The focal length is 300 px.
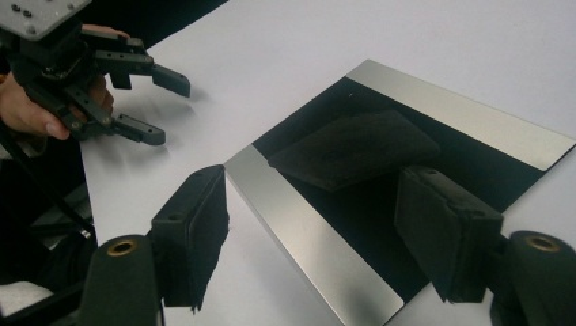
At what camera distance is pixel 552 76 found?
196 mm

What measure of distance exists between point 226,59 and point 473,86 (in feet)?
0.867

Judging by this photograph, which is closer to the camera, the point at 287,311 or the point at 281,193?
the point at 287,311

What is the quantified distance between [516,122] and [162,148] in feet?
0.919

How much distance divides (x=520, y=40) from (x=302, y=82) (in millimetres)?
175

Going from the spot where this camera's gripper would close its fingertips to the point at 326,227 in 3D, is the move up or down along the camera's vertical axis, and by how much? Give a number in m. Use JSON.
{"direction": "down", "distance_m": 0.032}

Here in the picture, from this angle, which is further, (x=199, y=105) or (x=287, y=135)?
(x=199, y=105)

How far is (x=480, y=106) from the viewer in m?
0.197

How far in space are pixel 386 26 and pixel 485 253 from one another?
0.283 metres

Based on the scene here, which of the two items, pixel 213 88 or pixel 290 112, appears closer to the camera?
pixel 290 112

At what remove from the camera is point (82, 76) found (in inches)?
10.27

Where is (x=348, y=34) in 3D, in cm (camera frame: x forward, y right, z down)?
(30.7, 6.4, -13.4)

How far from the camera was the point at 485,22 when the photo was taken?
0.828ft

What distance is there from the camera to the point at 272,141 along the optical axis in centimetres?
23.8

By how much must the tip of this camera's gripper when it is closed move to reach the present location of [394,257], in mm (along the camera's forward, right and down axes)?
(41, 47, 43)

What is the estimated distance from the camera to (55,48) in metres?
0.225

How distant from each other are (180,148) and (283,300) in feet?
0.571

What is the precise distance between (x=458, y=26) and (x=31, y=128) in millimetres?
405

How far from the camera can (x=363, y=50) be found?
0.281 meters

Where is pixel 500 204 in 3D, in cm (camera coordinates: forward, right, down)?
(15.4, 11.2, 2.2)

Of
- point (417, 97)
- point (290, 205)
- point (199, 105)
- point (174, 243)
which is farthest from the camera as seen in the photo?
point (199, 105)

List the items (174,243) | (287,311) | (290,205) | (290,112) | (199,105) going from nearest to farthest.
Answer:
(174,243) → (287,311) → (290,205) → (290,112) → (199,105)

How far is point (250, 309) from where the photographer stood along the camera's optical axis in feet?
0.528

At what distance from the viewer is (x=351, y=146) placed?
20.9 cm

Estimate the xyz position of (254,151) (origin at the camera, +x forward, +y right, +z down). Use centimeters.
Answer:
(23.8, -2.6, -0.9)

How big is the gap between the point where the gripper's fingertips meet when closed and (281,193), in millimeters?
94

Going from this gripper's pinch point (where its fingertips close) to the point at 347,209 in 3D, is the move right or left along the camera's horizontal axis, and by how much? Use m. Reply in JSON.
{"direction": "right", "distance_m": 0.027}
